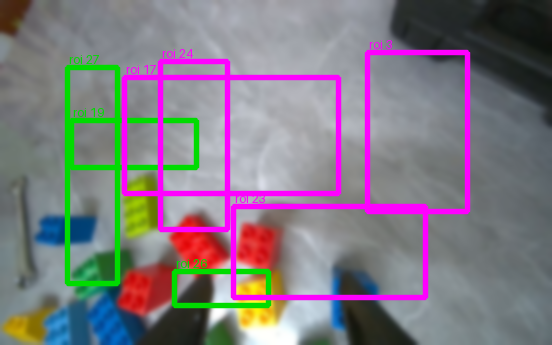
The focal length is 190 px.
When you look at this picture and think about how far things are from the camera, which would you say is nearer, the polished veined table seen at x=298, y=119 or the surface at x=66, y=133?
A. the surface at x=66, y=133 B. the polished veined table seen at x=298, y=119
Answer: B
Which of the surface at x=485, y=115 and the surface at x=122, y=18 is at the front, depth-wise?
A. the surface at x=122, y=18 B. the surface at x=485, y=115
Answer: B
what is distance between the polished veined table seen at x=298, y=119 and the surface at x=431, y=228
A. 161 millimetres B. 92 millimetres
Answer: A
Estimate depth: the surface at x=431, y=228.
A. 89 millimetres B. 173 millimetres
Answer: B
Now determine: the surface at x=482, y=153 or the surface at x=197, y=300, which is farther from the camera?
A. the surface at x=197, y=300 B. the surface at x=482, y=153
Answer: B
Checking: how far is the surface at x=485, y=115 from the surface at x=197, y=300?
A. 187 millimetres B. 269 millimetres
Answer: B
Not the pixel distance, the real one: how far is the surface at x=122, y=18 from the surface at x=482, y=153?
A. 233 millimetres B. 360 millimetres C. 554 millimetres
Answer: C
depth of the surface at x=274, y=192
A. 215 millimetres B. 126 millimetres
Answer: A
